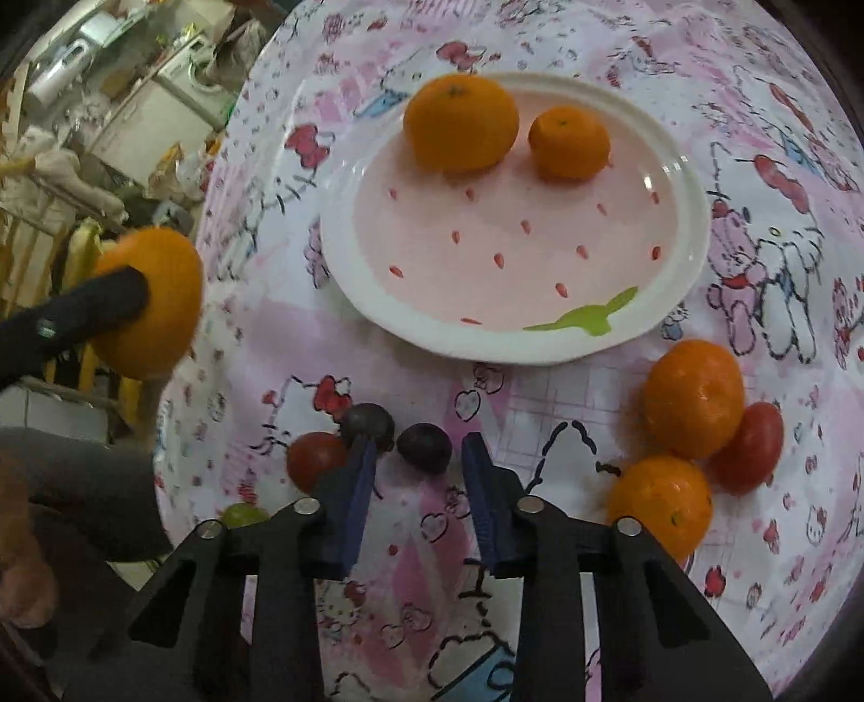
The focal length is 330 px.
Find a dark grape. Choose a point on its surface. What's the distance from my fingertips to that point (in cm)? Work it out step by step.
Where the fingertips would meet: at (421, 452), depth ≈ 12.9 cm
Dark grape: at (425, 446), depth ≈ 12.7 cm
Forward = object depth - fingertip depth = 12.7 - 12.9 = -0.2 cm
Right of the fingertips ≈ 0.1 cm
Down from the fingertips ≈ -0.3 cm
Straight-line distance = sqrt(forward^2 + right^2 + down^2) = sqrt((-0.2)^2 + 0.1^2 + (-0.3)^2) = 0.4 cm
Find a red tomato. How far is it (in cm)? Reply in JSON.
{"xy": [314, 458], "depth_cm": 13.2}
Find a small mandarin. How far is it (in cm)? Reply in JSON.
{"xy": [567, 141], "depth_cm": 12.5}
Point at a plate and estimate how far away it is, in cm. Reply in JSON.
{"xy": [507, 323], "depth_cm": 13.2}
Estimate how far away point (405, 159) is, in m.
0.176
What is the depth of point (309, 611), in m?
0.048
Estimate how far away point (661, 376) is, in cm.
9.3
